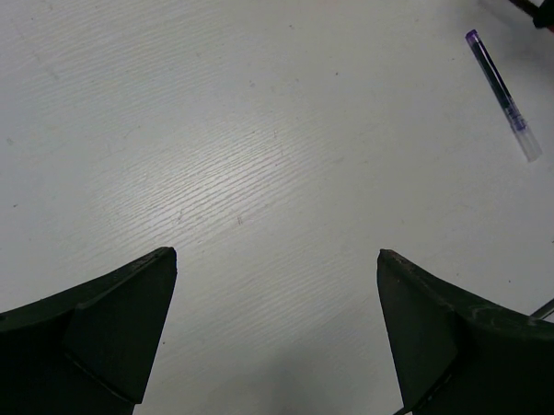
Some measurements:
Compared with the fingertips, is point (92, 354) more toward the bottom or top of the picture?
Bottom
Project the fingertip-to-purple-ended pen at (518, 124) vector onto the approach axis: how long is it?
0.213 m
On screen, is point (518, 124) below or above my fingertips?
Above
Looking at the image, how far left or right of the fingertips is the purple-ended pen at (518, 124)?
Right: 0.232 m
